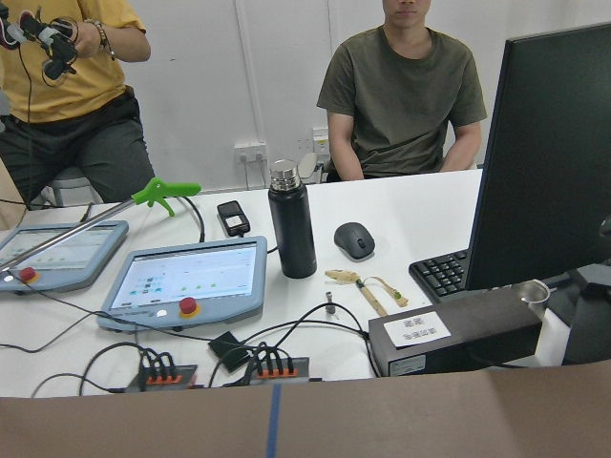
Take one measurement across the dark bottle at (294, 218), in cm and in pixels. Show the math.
True size ≈ 6.4 cm
Edge pixels: (273, 221), (309, 216)
Size in the image = sqrt((309 - 273)^2 + (221 - 216)^2) = 36 px
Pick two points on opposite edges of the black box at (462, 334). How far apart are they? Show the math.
True size ≈ 23.2 cm
Edge pixels: (375, 356), (537, 316)
Size in the image = sqrt((537 - 375)^2 + (356 - 316)^2) = 167 px
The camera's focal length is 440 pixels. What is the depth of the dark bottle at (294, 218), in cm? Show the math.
Depth = focal length * true size / size in the image = 440 * 6.4 / 36 = 78.2 cm
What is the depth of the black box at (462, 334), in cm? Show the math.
Depth = focal length * true size / size in the image = 440 * 23.2 / 167 = 61.1 cm
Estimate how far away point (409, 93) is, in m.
1.374
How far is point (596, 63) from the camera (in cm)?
41.9
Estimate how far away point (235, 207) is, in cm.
106.0
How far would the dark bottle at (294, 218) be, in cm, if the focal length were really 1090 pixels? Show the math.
Depth = focal length * true size / size in the image = 1090 * 6.4 / 36 = 193.8 cm
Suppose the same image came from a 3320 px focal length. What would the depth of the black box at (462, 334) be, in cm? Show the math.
Depth = focal length * true size / size in the image = 3320 * 23.2 / 167 = 461.2 cm
